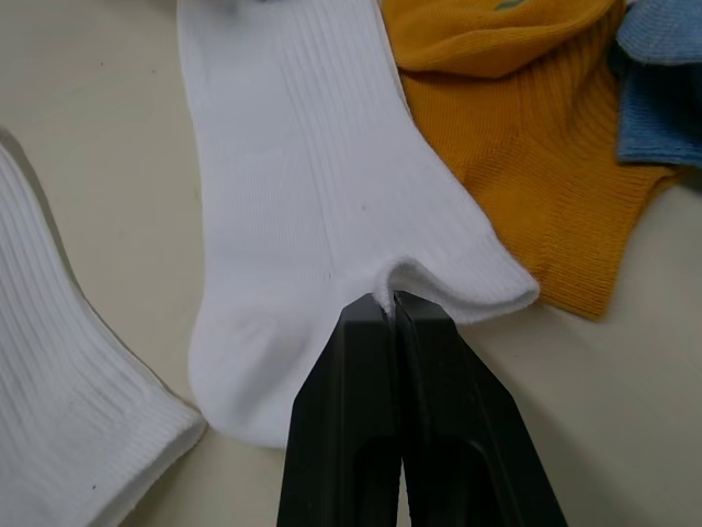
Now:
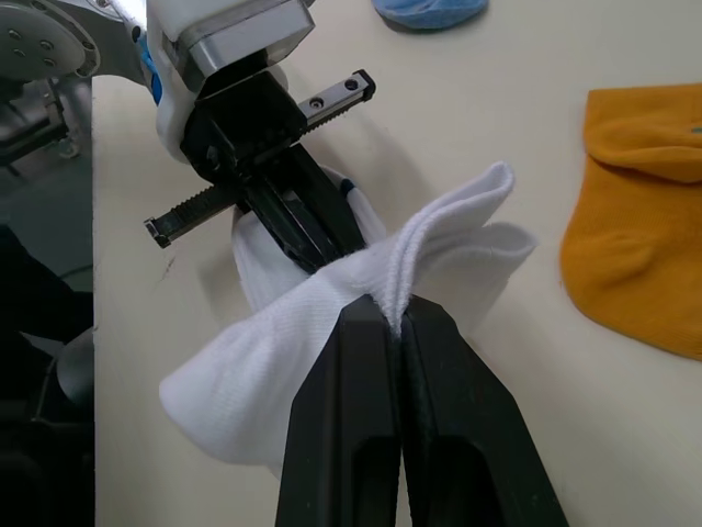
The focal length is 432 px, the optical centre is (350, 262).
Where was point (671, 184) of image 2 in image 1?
[482, 83]
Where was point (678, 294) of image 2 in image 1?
[499, 227]
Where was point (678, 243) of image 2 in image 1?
[493, 158]
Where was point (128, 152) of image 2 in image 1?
out of view
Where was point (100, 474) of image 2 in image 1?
out of view
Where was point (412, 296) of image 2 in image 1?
on the gripper
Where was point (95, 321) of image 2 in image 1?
out of view
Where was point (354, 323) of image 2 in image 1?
on the gripper
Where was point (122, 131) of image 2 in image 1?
out of view
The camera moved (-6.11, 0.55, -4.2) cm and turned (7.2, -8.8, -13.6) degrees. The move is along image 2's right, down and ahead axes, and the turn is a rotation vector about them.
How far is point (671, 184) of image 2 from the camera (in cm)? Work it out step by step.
In image 1: (482, 83)
Lens distortion: small
Corrected for the turn = (482, 83) rotated by (-7.2, 8.8, 13.6) degrees = (585, 178)
Parallax in x = 585 - 671 = -86 px
Pixels from centre = 585 - 350 = 235 px
Depth = (focal length · move right - pixels from centre · move ahead) / parallax = (432 · (-6.11) - 235 · (-4.2)) / (-86) = (-2639.52 - (-987)) / (-86) = -1652.52 / (-86) = 19.2 cm
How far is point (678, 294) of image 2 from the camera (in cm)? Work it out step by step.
In image 1: (499, 227)
Lens distortion: small
Corrected for the turn = (499, 227) rotated by (-7.2, 8.8, 13.6) degrees = (576, 327)
Parallax in x = 576 - 678 = -102 px
Pixels from centre = 576 - 350 = 226 px
Depth = (focal length · move right - pixels from centre · move ahead) / parallax = (432 · (-6.11) - 226 · (-4.2)) / (-102) = (-2639.52 - (-949.2)) / (-102) = -1690.32 / (-102) = 16.6 cm
